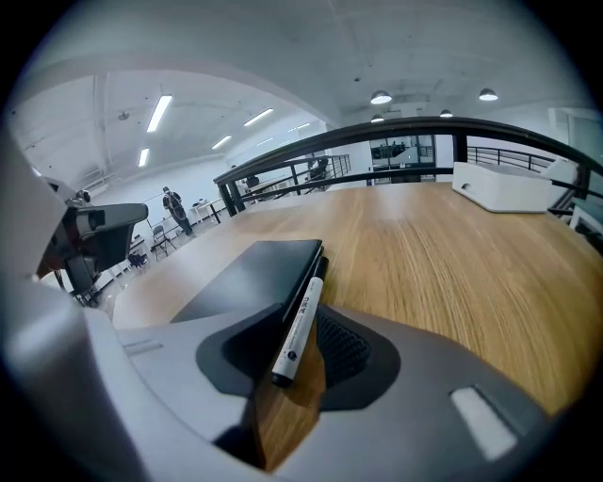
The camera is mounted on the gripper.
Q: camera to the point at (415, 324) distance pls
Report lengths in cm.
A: 9.2 centimeters
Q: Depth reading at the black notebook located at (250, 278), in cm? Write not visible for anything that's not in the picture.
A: 18.7 centimeters
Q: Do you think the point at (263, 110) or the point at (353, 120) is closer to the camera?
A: the point at (263, 110)
